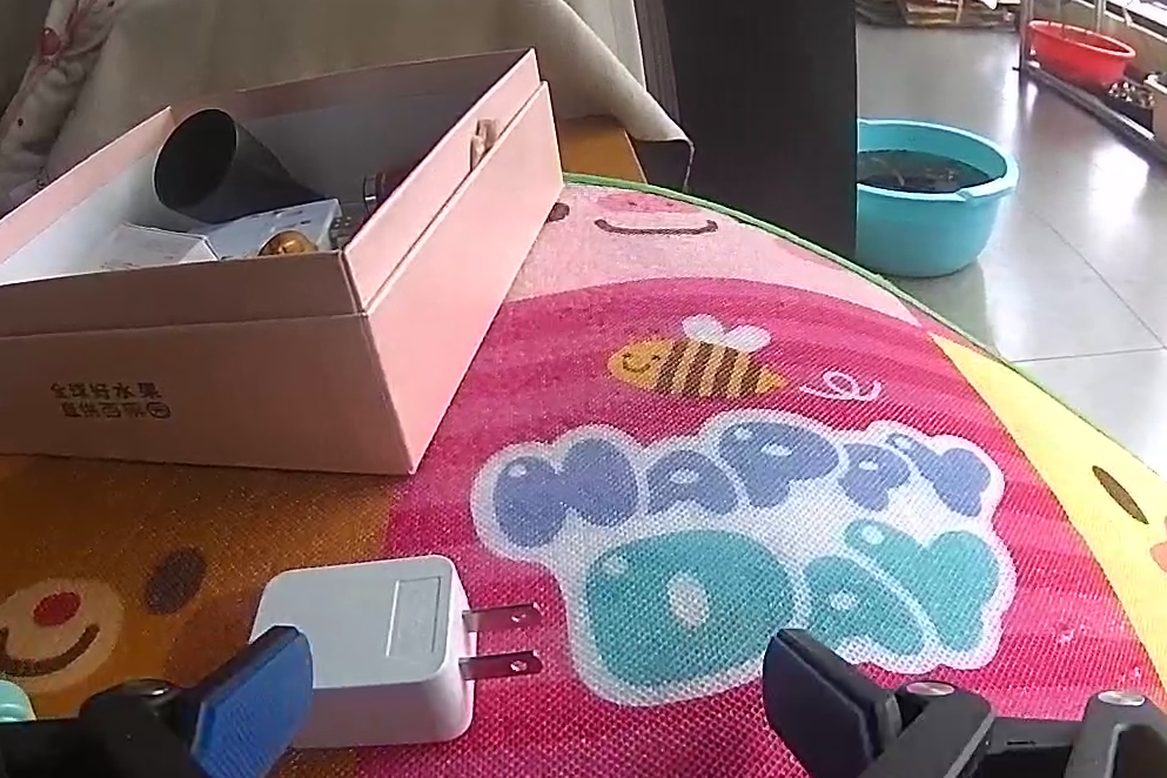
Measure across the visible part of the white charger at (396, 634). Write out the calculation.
True size ≈ 3.8 cm
Edges: (389, 559), (407, 743)
Size in the image = √((407 − 389)² + (743 − 559)²) = 185 px
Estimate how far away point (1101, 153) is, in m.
1.663
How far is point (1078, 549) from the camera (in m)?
0.194
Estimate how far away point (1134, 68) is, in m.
1.888
